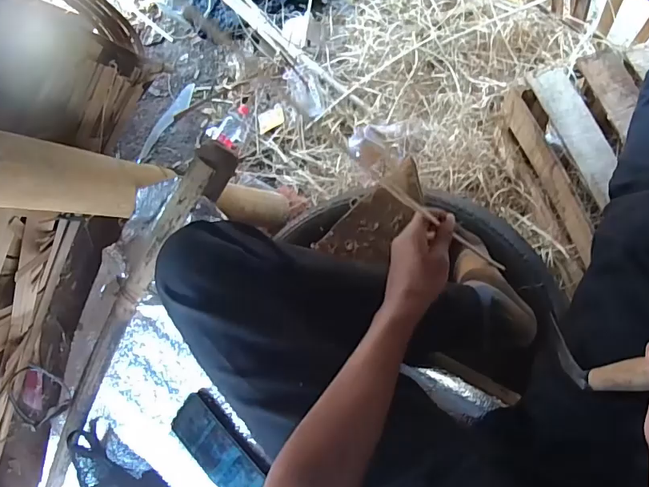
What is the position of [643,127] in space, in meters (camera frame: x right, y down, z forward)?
(0.489, -0.193, 0.638)

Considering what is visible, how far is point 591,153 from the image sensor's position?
73.1cm

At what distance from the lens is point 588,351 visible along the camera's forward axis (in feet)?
1.46

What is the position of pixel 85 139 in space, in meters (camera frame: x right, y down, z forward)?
(-0.340, -0.145, 0.621)

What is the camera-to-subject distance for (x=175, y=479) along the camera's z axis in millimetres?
668

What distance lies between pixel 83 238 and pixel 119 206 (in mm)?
214

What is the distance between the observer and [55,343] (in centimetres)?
79.9

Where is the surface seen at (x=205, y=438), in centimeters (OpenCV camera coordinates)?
(-17.5, 26.4, 63.4)

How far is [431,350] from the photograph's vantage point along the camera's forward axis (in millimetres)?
634

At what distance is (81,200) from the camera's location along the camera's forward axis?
586 mm

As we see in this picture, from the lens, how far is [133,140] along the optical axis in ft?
4.78

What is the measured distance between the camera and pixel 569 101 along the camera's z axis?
0.77 meters

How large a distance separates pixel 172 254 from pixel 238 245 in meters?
0.07

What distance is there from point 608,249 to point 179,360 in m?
0.60

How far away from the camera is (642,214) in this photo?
47.4 cm

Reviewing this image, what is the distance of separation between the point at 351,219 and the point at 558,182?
37.1 centimetres
